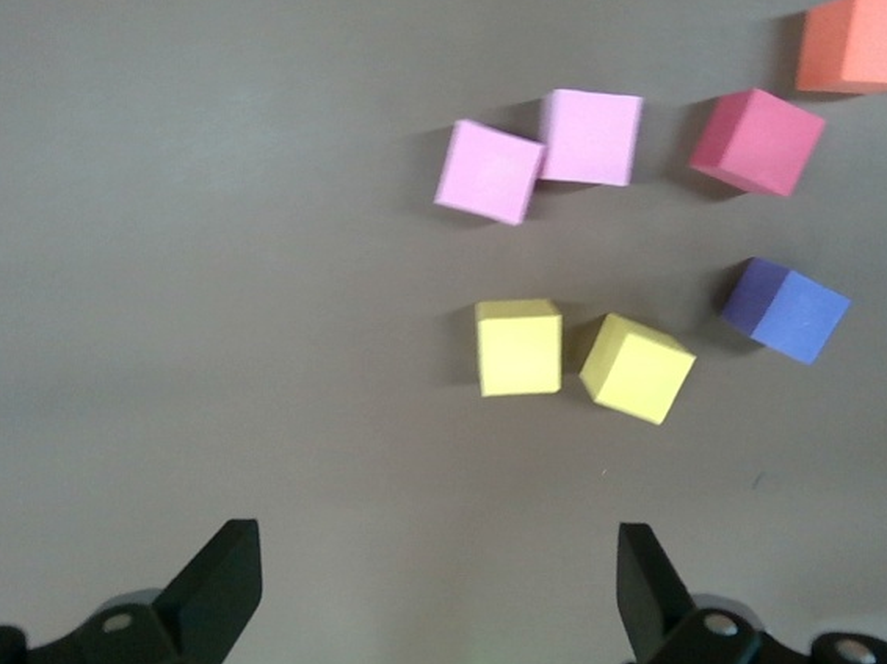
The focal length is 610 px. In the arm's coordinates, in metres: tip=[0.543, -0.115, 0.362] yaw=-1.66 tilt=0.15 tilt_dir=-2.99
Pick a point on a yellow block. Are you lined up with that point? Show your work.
Yellow block: at (637, 367)
Where the gripper would land: (448, 299)
Error right in the image ≈ 0.148 m
Error up in the image ≈ -0.048 m
Image right, in the arm's axes = (cos(yaw), sin(yaw)) = (cos(-1.66), sin(-1.66)) = (-0.089, -0.996)
Image up, in the arm's axes = (-sin(yaw), cos(yaw)) = (0.996, -0.089)
Move = error right × image right + error up × image up = 0.148 × (-0.089, -0.996) + (-0.048) × (0.996, -0.089) = (-0.061, -0.143) m
Target = tip + move = (0.543, -0.115) + (-0.061, -0.143) = (0.482, -0.258) m
Distance to move = √((-0.061)² + (-0.143)²) = 0.155 m
Lined up (within 0.02 m)? 0.155 ≥ 0.02, so no
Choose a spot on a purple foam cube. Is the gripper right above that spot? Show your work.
Purple foam cube: at (787, 312)
Where the gripper would land: (448, 299)
Error right in the image ≈ 0.267 m
Error up in the image ≈ -0.007 m
Image right, in the arm's axes = (cos(yaw), sin(yaw)) = (cos(-1.66), sin(-1.66)) = (-0.089, -0.996)
Image up, in the arm's axes = (-sin(yaw), cos(yaw)) = (0.996, -0.089)
Move = error right × image right + error up × image up = 0.267 × (-0.089, -0.996) + (-0.007) × (0.996, -0.089) = (-0.031, -0.265) m
Target = tip + move = (0.543, -0.115) + (-0.031, -0.265) = (0.512, -0.380) m
Distance to move = √((-0.031)² + (-0.265)²) = 0.267 m
Lined up (within 0.02 m)? 0.267 ≥ 0.02, so no
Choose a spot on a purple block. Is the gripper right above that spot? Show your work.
Purple block: at (491, 168)
Where the gripper would land: (448, 299)
Error right in the image ≈ 0.035 m
Error up in the image ≈ 0.107 m
Image right, in the arm's axes = (cos(yaw), sin(yaw)) = (cos(-1.66), sin(-1.66)) = (-0.089, -0.996)
Image up, in the arm's axes = (-sin(yaw), cos(yaw)) = (0.996, -0.089)
Move = error right × image right + error up × image up = 0.035 × (-0.089, -0.996) + 0.107 × (0.996, -0.089) = (0.103, -0.044) m
Target = tip + move = (0.543, -0.115) + (0.103, -0.044) = (0.646, -0.159) m
Distance to move = √(0.103² + (-0.044)²) = 0.112 m
Lined up (within 0.02 m)? 0.112 ≥ 0.02, so no
